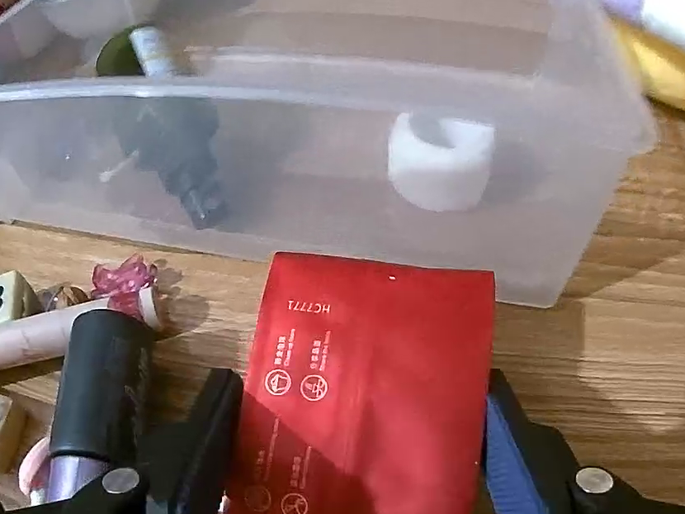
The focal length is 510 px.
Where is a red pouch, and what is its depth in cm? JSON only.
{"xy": [354, 478], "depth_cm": 10.1}
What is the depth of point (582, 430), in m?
0.13
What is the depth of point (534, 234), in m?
0.14
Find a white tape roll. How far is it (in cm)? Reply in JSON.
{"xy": [441, 160], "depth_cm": 12.1}
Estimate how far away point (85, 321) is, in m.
0.13
